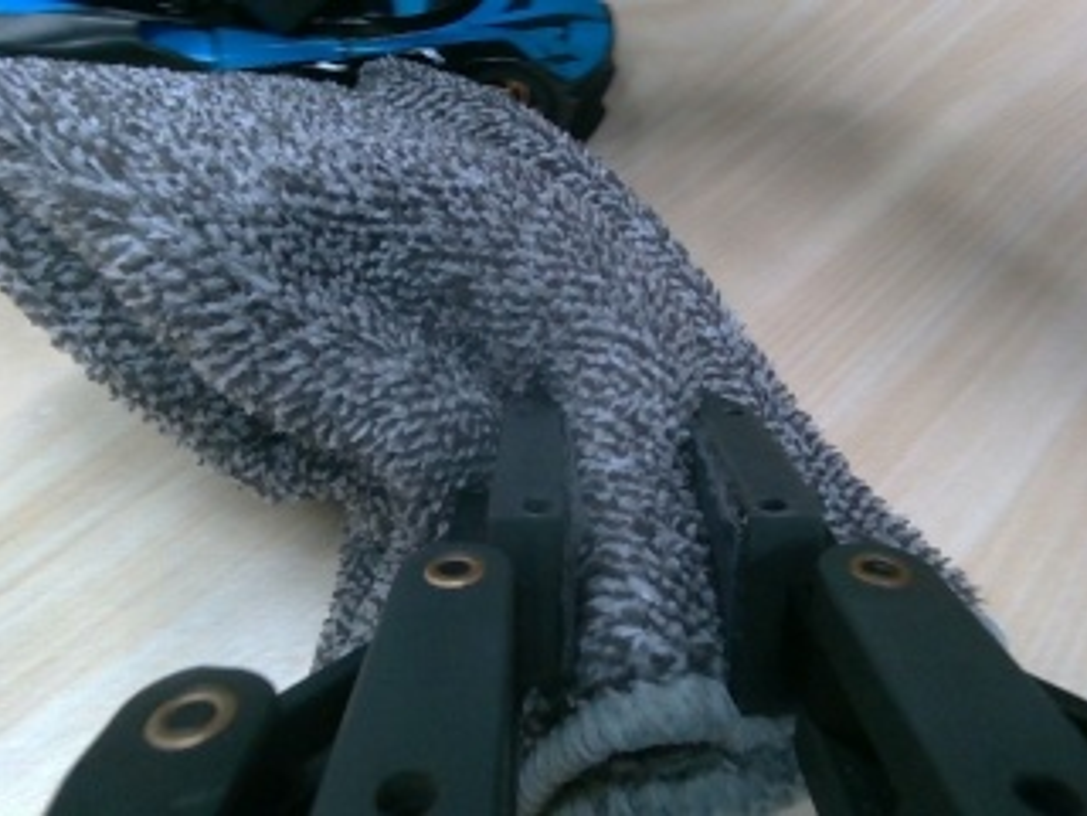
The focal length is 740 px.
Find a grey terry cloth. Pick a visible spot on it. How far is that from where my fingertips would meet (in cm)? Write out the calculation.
Where the fingertips would meet: at (613, 457), depth: about 11.4 cm
Grey terry cloth: at (317, 260), depth: about 8.7 cm
Ahead = object depth - fingertip depth = 8.7 - 11.4 = -2.7 cm
Right of the fingertips: about -3.7 cm
Down from the fingertips: about -2.5 cm
Total distance = sqrt(ahead^2 + right^2 + down^2) = sqrt((-2.7)^2 + (-3.7)^2 + (-2.5)^2) = 5.2 cm
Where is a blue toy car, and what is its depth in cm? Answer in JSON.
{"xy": [528, 45], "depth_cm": 15.7}
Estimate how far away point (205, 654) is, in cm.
10.8
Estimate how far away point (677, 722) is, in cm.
7.3
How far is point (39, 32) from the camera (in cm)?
13.2
